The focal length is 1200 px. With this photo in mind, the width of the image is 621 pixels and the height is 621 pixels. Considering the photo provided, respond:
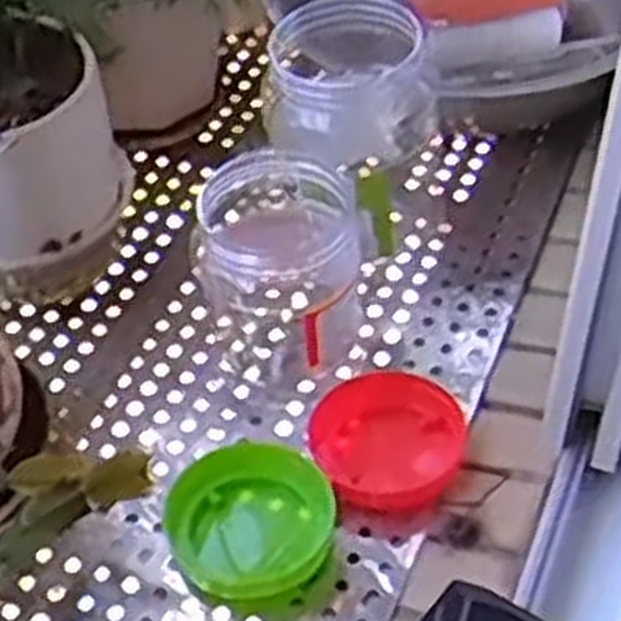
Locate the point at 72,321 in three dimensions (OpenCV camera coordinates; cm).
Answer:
(-15.5, 0.7, 78.6)

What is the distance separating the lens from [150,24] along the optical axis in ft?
2.680

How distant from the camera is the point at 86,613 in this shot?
25.08 inches

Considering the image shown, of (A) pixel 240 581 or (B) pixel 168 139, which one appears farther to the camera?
(B) pixel 168 139

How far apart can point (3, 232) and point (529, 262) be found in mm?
340

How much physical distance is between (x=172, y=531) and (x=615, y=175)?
29.9 centimetres

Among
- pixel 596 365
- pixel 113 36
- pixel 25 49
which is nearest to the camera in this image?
pixel 596 365

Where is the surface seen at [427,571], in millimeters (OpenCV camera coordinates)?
(62, 139, 634)

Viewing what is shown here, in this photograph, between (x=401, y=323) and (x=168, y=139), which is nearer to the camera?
(x=401, y=323)

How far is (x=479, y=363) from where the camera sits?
0.739m

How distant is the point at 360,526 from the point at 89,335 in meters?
0.233

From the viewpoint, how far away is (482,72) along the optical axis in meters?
0.923

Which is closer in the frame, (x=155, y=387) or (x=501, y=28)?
(x=155, y=387)

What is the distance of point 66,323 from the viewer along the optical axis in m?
0.786

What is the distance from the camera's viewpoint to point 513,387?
714 millimetres

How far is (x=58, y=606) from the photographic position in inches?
25.24

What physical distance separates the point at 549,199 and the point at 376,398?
219 millimetres

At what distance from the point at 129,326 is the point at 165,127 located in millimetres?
174

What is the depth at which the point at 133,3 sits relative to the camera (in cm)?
79.5

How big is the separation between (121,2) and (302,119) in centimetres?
16.9

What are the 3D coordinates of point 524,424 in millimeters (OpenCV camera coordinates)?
(127, 68, 711)

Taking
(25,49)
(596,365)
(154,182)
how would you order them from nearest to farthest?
(596,365) → (25,49) → (154,182)

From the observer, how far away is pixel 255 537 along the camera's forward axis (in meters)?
0.649
